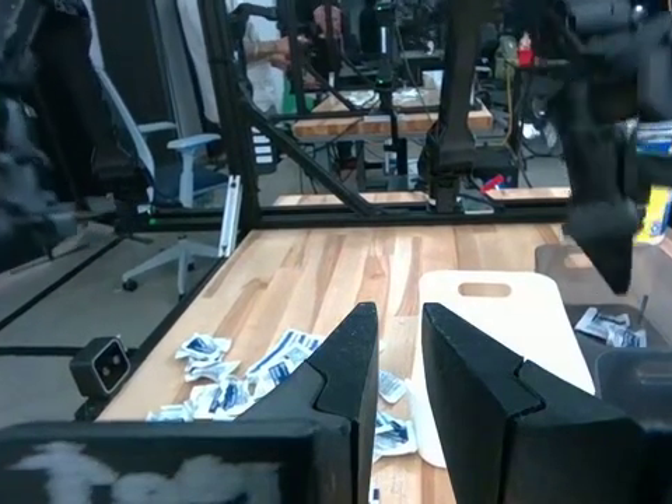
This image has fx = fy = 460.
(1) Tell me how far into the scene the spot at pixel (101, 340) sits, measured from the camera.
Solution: 0.481 m.
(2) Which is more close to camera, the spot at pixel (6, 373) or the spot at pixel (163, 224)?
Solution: The spot at pixel (163, 224).
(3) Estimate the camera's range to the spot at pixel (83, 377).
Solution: 0.454 m.
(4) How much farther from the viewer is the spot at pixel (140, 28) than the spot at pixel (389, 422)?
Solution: 2.874 m.
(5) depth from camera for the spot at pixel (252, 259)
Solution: 0.744 m.
